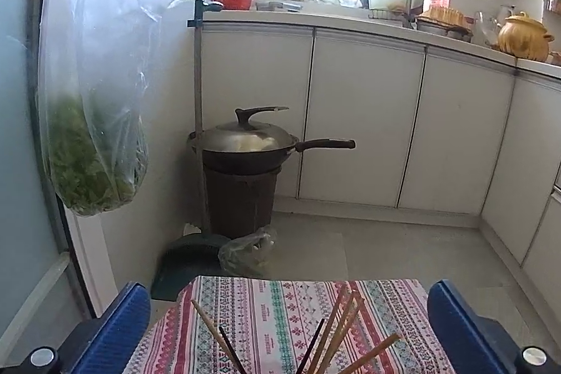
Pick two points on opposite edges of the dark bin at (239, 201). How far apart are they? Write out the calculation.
Real span ≈ 21.5 cm
Opposite edges: (207, 202), (272, 203)
Span in pixels = √((272 − 207)² + (203 − 202)²) = 65 px
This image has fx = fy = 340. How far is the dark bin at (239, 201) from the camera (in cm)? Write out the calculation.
Depth = focal length × real span ÷ span in pixels = 340 × 21.5 ÷ 65 = 112.5 cm
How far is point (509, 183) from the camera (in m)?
1.145
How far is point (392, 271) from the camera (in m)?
1.125
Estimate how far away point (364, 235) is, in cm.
131.7
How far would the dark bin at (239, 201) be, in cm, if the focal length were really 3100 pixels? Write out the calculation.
Depth = focal length × real span ÷ span in pixels = 3100 × 21.5 ÷ 65 = 1025.4 cm
